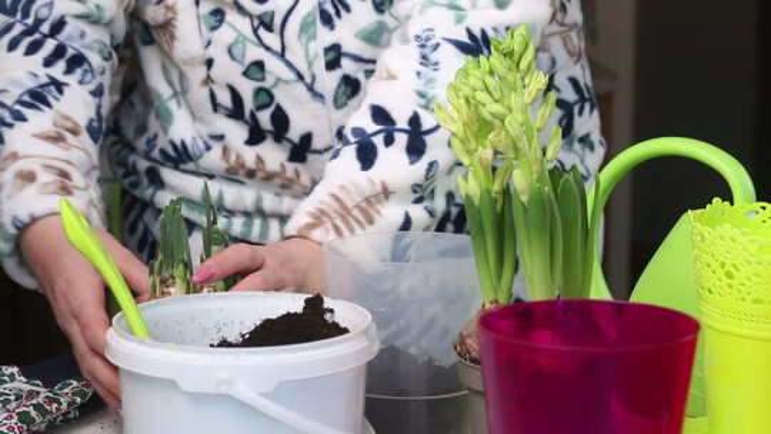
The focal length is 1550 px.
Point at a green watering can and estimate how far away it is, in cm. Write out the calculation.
Pixel: (677, 243)
Opposite edges: (671, 137), (688, 414)
Size in pixels = √((688 - 671)² + (414 - 137)²) = 278 px
Real size ≈ 20.5 cm
Distance from the camera = focal length × real size / size in pixels = 1550 × 20.5 / 278 = 114.3 cm
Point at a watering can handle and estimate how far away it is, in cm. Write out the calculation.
Pixel: (654, 152)
Opposite edges: (590, 223), (723, 150)
Size in pixels = √((723 - 590)² + (223 - 150)²) = 152 px
Real size ≈ 11.1 cm
Distance from the camera = focal length × real size / size in pixels = 1550 × 11.1 / 152 = 113.2 cm
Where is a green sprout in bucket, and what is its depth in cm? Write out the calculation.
Pixel: (514, 180)
Opposite edges: (494, 40), (534, 297)
Size in pixels = √((534 - 494)² + (297 - 40)²) = 260 px
Real size ≈ 18.2 cm
Distance from the camera = focal length × real size / size in pixels = 1550 × 18.2 / 260 = 108.5 cm
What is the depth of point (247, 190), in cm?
158.4
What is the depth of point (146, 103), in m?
1.668
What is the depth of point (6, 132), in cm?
147.2
